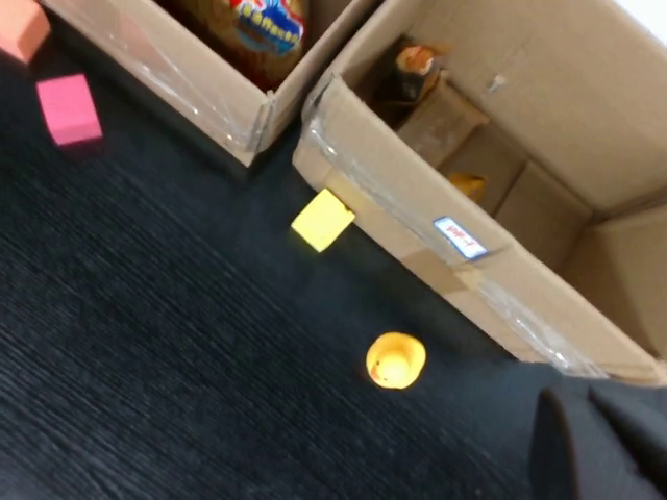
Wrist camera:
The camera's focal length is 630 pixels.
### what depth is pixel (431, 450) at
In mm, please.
557 millimeters

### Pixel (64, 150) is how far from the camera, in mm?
517 millimeters

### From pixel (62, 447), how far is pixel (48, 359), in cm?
6.8 centimeters

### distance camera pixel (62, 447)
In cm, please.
48.8 centimeters

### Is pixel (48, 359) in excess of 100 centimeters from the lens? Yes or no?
no

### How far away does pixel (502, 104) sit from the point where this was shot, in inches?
22.9 inches

